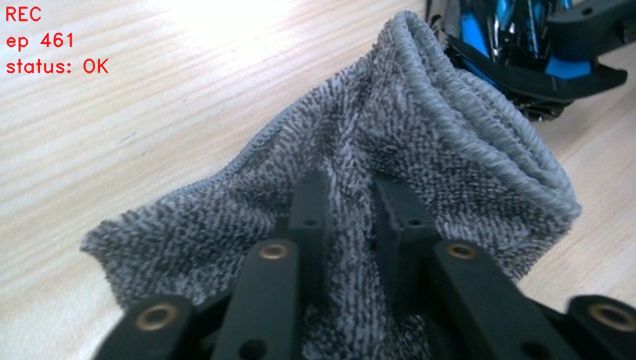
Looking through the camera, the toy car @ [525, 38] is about thirteen centimetres away.
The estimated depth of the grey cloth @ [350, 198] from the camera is nine centimetres.
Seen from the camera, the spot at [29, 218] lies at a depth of twelve centimetres.
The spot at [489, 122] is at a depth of ten centimetres.
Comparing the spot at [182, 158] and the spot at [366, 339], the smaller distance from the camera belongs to the spot at [366, 339].
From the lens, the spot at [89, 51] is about fifteen centimetres away.
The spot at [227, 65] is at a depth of fifteen centimetres.
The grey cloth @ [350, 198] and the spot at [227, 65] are ten centimetres apart.
